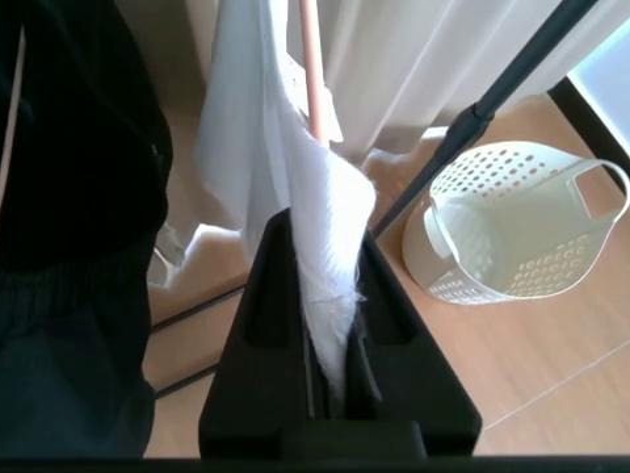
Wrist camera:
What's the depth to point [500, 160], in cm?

111.9cm

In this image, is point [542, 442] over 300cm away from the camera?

no

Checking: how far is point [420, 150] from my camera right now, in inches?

54.9in

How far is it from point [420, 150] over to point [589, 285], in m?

0.645m

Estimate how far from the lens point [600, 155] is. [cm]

141.2cm

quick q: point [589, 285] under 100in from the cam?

yes

